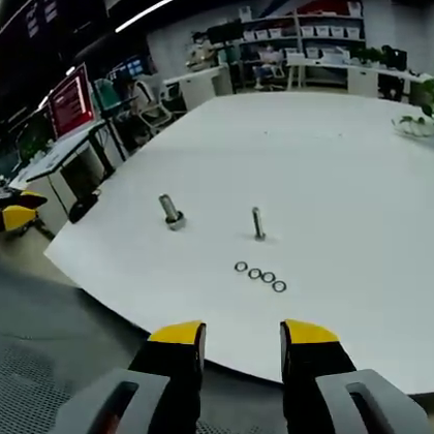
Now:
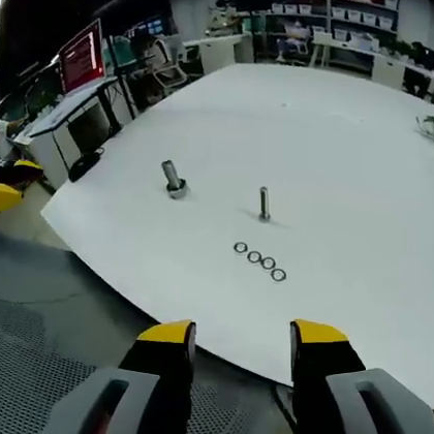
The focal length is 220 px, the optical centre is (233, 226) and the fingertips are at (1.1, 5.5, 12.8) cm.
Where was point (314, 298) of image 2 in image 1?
[315, 302]
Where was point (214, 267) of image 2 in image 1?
[217, 287]
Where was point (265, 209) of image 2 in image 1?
[259, 228]
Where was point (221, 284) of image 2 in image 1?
[226, 302]
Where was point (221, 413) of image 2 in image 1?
[234, 430]
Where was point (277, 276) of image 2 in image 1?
[278, 288]
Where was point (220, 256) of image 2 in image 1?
[222, 277]
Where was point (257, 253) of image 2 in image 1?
[257, 270]
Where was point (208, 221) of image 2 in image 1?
[207, 247]
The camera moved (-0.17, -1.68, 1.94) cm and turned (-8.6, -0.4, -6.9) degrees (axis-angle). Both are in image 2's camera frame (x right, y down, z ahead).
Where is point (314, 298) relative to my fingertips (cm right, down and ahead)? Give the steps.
In image 1: (315, 302)
Lens distortion: too large to triangulate
Depth by eye ≈ 23.5 cm
Right of the camera ≈ 9.5 cm
Down from the camera ≈ 8.4 cm
From the fingertips = (right, down, depth) - fingertips = (9.5, 8.4, 23.5) - (1.1, 5.5, 12.8) = (8.4, 2.9, 10.7) cm
Between the fingers? no
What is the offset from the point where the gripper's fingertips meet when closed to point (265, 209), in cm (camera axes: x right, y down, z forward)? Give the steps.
In image 1: (259, 228)
Lens distortion: small
Without the rotation = (259, 228) rotated by (8.6, 0.4, 6.9) degrees = (262, 198)
Shift in y = 198 - 209 = -11 px
Pixels from centre = 198 - 226 = -28 px
Depth = (focal length · move down - pixels from centre · move ahead) / shift = (220 · (-1.68) - (-28) · 1.94) / (-11) = (-369.6 - (-54.32)) / (-11) = -315.28 / (-11) = 28.7 cm
Right of the camera = (x - centre x) · depth / focal length = (265 - 233) · 28.7 / 220 = 4.2 cm
Down from the camera = (y - centre y) · depth / focal length = (209 - 226) · 28.7 / 220 = -2.2 cm
From the fingertips = (right, down, depth) - fingertips = (4.2, -2.2, 28.7) - (1.1, 5.5, 12.8) = (3.1, -7.7, 15.9) cm
Between the fingers? no
